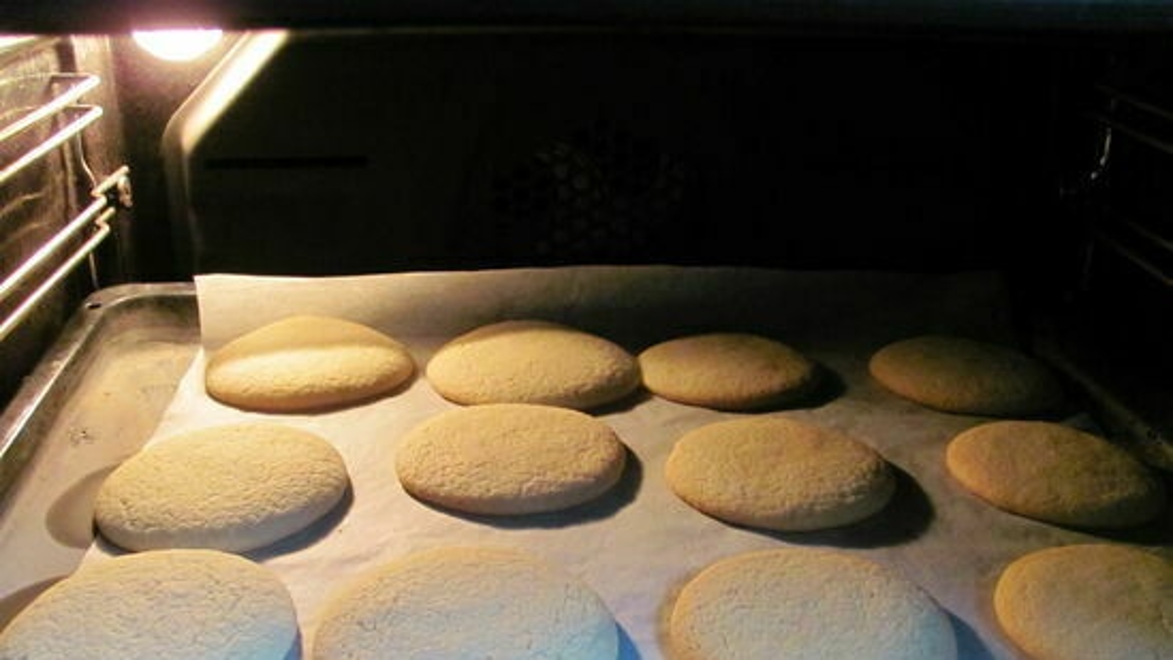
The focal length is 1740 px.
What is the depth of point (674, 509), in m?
0.698
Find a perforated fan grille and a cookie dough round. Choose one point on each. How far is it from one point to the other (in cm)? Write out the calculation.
Perforated fan grille: pixel (590, 195), depth ≈ 82.0 cm
Cookie dough round: pixel (221, 490), depth ≈ 68.5 cm
Offset across the image ≈ 19.3 cm
Depth offset = 82.0 - 68.5 = 13.5 cm
Total distance = sqrt(offset across the image^2 + depth offset^2) = sqrt(19.3^2 + 13.5^2) = 23.6 cm
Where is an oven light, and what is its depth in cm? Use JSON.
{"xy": [178, 43], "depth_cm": 81.4}
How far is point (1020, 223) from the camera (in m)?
0.836
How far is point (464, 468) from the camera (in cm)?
70.1
